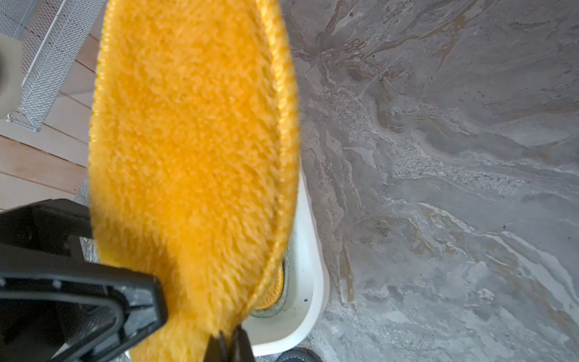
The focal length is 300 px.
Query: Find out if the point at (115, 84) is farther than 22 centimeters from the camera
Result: Nope.
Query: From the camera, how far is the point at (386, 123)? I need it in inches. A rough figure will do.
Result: Close to 13 inches.
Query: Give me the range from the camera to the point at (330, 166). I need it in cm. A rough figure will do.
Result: The point at (330, 166) sits about 33 centimeters away.
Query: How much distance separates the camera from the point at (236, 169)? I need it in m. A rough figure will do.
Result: It's 0.09 meters away.
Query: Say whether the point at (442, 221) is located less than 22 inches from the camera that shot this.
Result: Yep.
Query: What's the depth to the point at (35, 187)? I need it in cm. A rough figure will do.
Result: It's roughly 52 centimeters from the lens.
